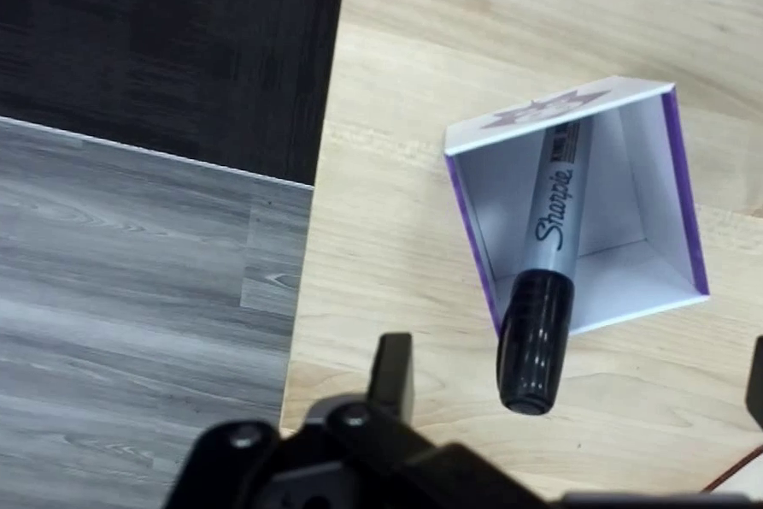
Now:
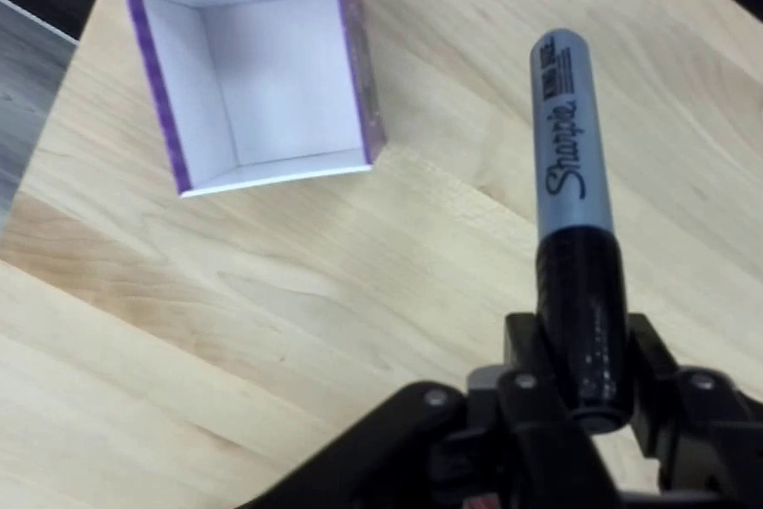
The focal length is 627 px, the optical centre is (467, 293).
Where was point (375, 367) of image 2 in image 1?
[676, 427]
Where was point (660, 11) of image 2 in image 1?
out of view
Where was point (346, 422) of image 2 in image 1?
[656, 489]
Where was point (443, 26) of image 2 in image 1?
[681, 55]
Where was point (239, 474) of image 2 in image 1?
out of view
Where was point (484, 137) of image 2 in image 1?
[748, 158]
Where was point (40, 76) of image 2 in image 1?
[161, 199]
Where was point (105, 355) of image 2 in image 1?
hidden
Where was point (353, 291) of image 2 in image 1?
[637, 359]
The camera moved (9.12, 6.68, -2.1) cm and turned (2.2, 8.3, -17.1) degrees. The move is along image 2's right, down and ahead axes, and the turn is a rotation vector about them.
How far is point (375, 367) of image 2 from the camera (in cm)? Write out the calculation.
Same point in image 1: (676, 427)
Lens distortion: small
Without the rotation = (676, 427) rotated by (-2.2, -8.3, 17.1) degrees = (532, 489)
Parallax in x = 532 - 375 = 157 px
Pixels from centre = 532 - 467 = 65 px
Depth = (focal length * move right - pixels from centre * move ahead) / parallax = (627 * 9.12 - 65 * (-2.1)) / 157 = (5718.24 - (-136.5)) / 157 = 5854.74 / 157 = 37.3 cm
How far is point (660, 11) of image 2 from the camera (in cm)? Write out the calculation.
Same point in image 1: out of view, so can't triangulate
Depth by eye: about 32.0 cm
